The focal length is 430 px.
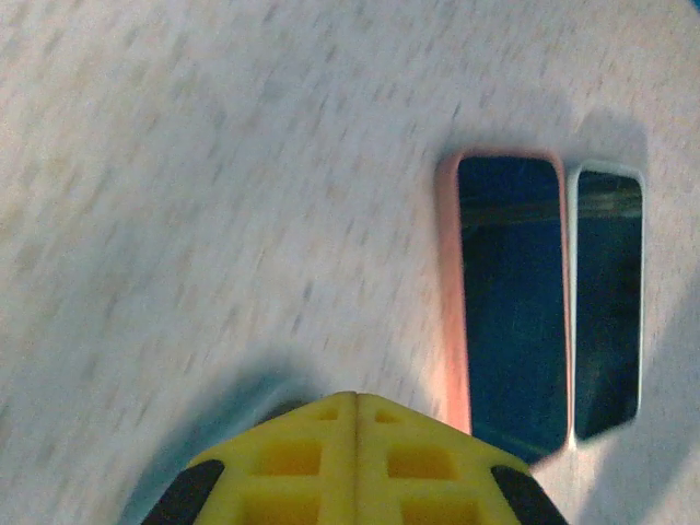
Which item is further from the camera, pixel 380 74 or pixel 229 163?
pixel 380 74

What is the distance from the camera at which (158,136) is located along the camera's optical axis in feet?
0.398

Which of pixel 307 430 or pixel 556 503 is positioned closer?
pixel 307 430

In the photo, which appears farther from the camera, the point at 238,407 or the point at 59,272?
the point at 238,407

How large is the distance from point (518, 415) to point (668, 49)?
27.8 cm

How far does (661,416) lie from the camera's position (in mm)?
291

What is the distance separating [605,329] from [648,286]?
2.96 inches

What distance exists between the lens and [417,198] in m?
0.172

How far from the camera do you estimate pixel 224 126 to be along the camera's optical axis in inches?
5.16

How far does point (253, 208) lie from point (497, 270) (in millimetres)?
108

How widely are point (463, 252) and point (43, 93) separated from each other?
0.145m

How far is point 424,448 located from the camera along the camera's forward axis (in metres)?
0.070

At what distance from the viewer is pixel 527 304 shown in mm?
196

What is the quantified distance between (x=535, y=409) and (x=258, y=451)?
0.172 metres

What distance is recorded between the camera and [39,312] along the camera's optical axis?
10.7cm

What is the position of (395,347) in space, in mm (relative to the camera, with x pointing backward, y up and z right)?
(-167, -33, 18)

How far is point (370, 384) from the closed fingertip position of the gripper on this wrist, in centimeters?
6.9

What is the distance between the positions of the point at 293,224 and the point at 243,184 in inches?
0.83

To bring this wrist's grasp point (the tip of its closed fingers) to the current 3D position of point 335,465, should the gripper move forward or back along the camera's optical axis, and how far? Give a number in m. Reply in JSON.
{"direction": "back", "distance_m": 0.030}

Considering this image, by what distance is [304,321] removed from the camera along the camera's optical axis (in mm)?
146

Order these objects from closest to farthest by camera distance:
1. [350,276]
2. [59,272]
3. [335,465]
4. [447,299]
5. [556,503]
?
[335,465], [59,272], [350,276], [447,299], [556,503]

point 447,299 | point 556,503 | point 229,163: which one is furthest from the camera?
point 556,503

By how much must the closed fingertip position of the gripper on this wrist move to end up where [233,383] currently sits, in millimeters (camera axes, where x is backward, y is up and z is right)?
(-40, -4, -38)

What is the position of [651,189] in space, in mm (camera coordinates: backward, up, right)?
(-281, 48, 201)

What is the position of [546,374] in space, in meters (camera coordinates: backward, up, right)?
(-0.204, -0.054, 0.095)

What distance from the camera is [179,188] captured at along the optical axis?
124 millimetres

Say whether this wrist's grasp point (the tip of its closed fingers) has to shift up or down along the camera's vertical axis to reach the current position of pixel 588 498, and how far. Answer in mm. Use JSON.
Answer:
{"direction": "down", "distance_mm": 102}
